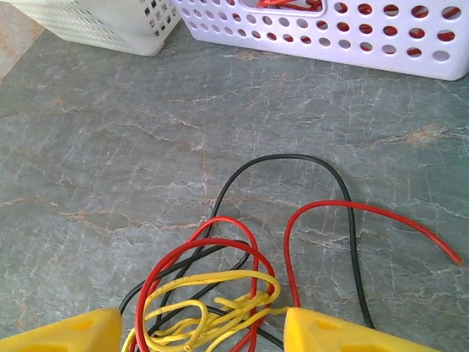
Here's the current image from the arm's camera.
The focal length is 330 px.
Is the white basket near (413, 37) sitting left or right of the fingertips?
Right.
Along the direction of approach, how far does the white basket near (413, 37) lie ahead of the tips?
5.9 inches.
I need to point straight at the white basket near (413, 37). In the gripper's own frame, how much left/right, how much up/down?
5.0 inches right, 2.9 inches up.
